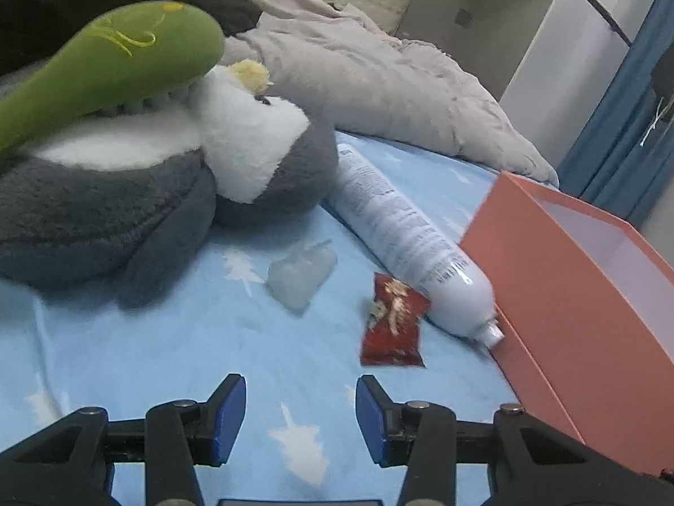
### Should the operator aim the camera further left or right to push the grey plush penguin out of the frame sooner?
right

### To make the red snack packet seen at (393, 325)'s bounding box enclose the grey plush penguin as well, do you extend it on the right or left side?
left

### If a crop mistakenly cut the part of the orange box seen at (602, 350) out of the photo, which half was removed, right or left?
right

